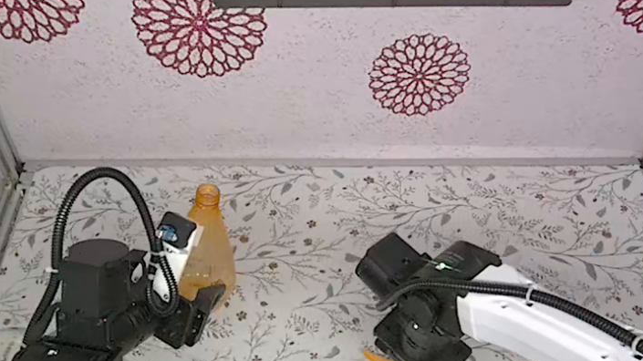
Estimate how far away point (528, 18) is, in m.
1.063
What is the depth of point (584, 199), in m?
1.192
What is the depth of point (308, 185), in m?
1.211
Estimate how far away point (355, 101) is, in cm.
119.1
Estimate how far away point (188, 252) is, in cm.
73.4
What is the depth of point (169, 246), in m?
0.710
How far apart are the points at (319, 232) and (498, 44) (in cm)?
42.4
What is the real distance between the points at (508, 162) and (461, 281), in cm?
69.0
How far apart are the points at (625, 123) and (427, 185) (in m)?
0.383
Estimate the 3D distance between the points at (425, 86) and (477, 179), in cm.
19.5
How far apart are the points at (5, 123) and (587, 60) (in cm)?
100.8
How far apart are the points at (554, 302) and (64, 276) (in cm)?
43.3
